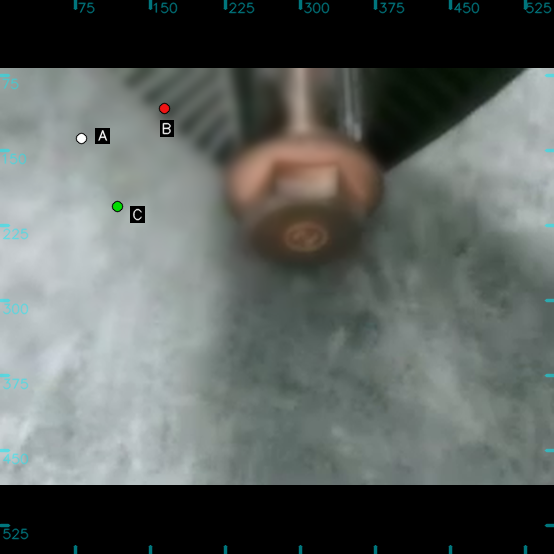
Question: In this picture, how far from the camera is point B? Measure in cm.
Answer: 10.4

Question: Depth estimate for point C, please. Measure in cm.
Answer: 11.8

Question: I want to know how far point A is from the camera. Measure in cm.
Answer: 12.4

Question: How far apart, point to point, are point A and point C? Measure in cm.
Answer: 1.3

